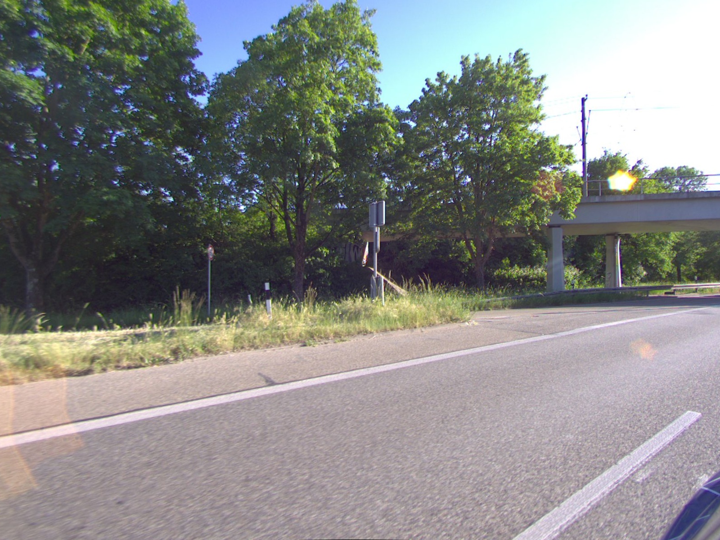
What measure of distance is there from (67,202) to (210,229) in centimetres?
977

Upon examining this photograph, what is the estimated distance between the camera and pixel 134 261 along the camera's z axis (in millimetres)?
24596

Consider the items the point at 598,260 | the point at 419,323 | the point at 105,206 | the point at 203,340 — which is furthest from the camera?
the point at 598,260

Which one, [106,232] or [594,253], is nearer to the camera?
[106,232]

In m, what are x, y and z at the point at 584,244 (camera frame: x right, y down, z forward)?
(26.11, -2.83, 52.21)

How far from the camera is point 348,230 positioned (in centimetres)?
2470

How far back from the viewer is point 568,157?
75.6 ft

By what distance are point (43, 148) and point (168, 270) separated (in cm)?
878

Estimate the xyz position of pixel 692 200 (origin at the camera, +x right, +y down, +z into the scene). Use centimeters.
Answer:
(2101, -422, 2840)

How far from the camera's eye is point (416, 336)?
9.64 metres

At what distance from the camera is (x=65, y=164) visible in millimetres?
16092

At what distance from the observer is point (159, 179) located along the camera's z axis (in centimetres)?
1794

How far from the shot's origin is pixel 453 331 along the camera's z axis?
34.5 ft

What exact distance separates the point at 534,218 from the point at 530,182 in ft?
14.3

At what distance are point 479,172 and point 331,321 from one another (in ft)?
49.3

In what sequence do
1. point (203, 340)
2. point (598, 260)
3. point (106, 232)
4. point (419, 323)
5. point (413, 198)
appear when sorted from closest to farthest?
point (203, 340)
point (419, 323)
point (106, 232)
point (413, 198)
point (598, 260)

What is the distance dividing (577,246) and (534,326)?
43.5 meters

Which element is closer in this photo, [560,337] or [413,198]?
[560,337]

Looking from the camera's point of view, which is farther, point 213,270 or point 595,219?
point 595,219

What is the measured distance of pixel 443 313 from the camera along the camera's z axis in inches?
474

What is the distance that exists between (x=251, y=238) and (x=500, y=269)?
22600mm

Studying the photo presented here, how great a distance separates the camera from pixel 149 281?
23897 millimetres

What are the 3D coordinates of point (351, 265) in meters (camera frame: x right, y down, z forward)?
(-0.52, -0.26, 27.39)
